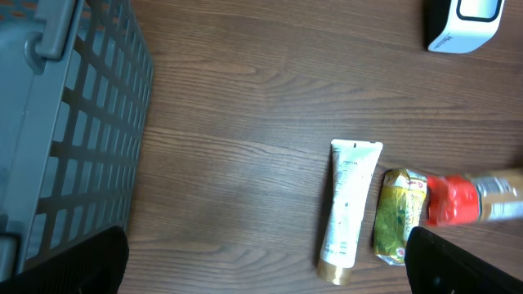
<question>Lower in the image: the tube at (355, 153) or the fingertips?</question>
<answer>In the image, the fingertips appear lower than the tube at (355, 153).</answer>
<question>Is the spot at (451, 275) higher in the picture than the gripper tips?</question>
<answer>No.</answer>
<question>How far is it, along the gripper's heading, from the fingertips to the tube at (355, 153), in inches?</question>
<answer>11.1 in from the fingertips.</answer>
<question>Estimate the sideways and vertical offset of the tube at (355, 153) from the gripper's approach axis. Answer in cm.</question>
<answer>Go 13.8 cm to the right and 11.1 cm down.</answer>
